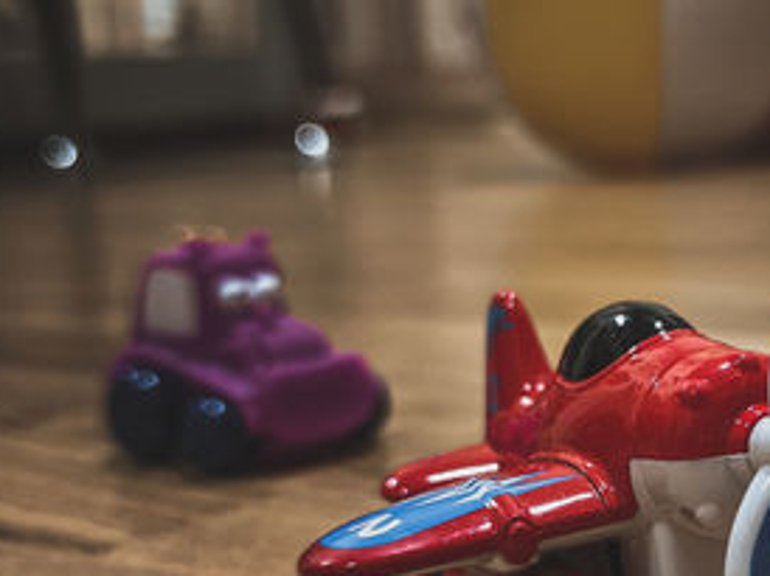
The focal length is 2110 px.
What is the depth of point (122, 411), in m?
0.432
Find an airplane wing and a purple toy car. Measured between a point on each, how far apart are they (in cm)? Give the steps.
Airplane wing: pixel (467, 524), depth ≈ 27.2 cm
Purple toy car: pixel (231, 366), depth ≈ 42.6 cm
Difference across the image ≈ 6.8 cm
Depth difference = 42.6 − 27.2 = 15.4 cm
Straight-line distance = √(difference across the image² + depth difference²) = √(6.8² + 15.4²) = 16.8 cm
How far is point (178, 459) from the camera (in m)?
0.432
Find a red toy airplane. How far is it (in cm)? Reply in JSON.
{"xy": [642, 509], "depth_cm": 28.4}
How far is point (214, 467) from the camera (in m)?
0.420
